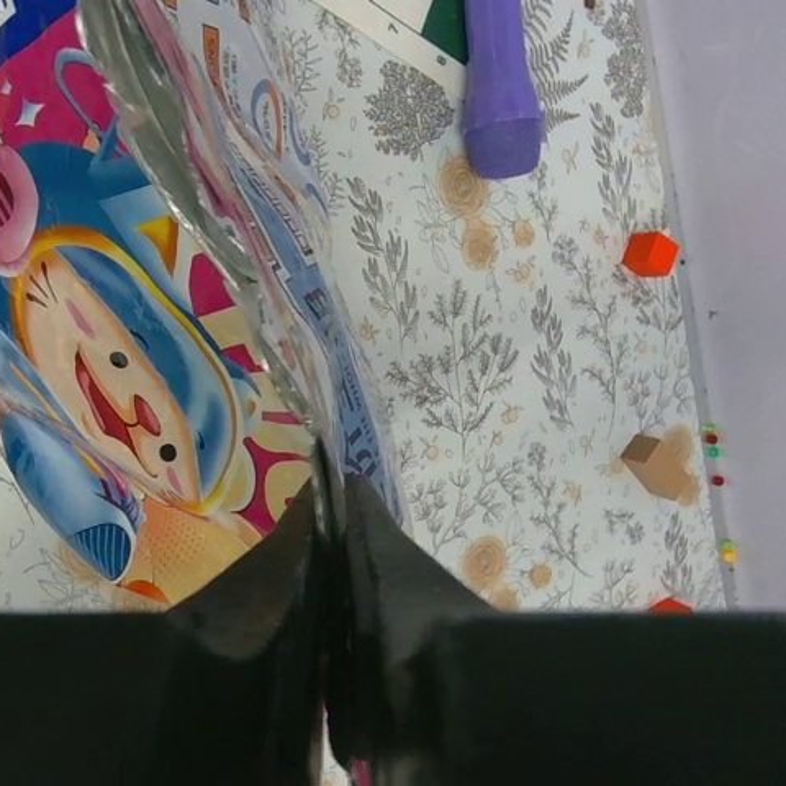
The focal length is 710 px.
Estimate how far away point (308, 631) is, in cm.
7.1
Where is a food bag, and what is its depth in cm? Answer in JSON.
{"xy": [130, 311], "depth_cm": 16.9}
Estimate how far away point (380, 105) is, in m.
0.429
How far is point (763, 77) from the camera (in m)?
0.473
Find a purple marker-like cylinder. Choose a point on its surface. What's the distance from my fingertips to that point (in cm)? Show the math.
Where the fingertips would meet: pixel (338, 488), depth ≈ 14.9 cm
Purple marker-like cylinder: pixel (501, 126), depth ≈ 42.0 cm
Ahead = object depth − fingertip depth = 42.0 − 14.9 = 27.1 cm
Right of the fingertips ≈ 9.6 cm
Down from the fingertips ≈ -18.2 cm
Straight-line distance = √(ahead² + right² + down²) = √(27.1² + 9.6² + (-18.2)²) = 34.0 cm
